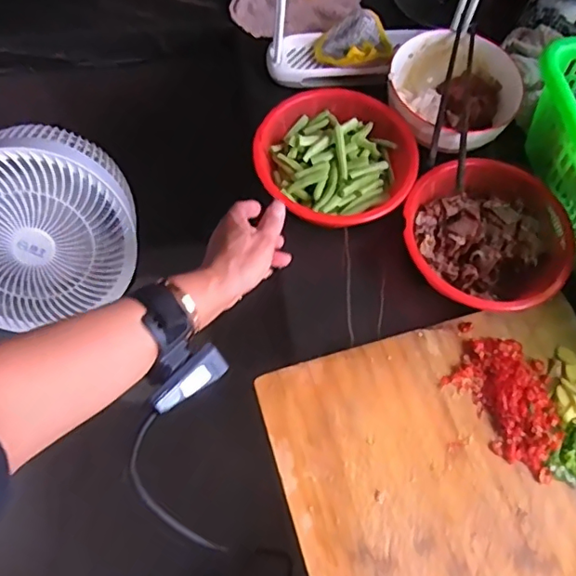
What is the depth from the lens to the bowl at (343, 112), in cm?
61.9
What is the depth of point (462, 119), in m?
0.602
